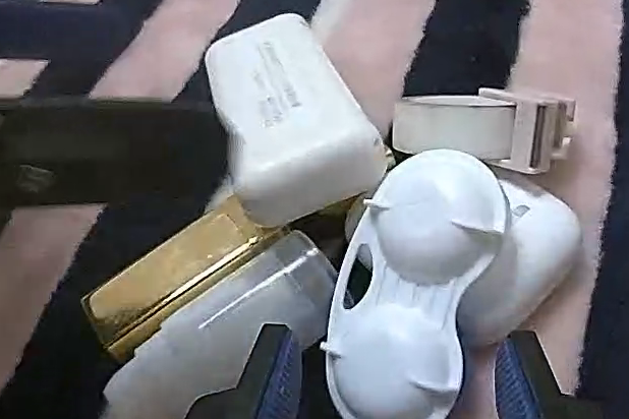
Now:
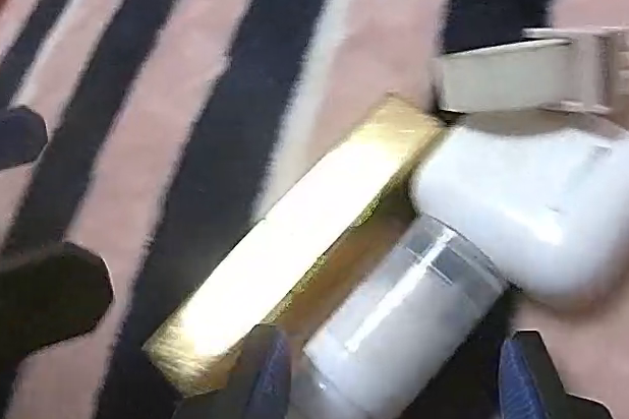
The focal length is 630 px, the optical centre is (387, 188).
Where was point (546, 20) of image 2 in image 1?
[505, 80]
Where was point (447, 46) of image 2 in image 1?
[407, 89]
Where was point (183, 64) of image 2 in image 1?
[162, 56]
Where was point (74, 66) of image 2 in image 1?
hidden
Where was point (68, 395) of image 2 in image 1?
out of view
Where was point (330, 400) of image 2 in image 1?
hidden
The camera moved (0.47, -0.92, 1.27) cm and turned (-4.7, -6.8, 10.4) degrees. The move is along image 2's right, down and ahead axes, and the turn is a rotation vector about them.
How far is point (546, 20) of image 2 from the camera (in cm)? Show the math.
Match in image 1: (505, 80)
Lens distortion: too large to triangulate
Depth ≈ 16.7 cm
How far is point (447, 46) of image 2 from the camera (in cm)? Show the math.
Match in image 1: (407, 89)
Lens distortion: small
With the camera's turn undone = (407, 89) rotated by (4.7, 6.8, -10.4) degrees = (460, 25)
Disparity in y = 25 − 46 = -21 px
Pixels from centre = 25 − 188 = -163 px
Depth = (focal length × move down − pixels from centre × move ahead) ÷ disparity = (630 × (-0.92) − (-163) × 1.27) ÷ (-21) = (-579.6 − (-207.01)) ÷ (-21) = -372.59 ÷ (-21) = 17.7 cm
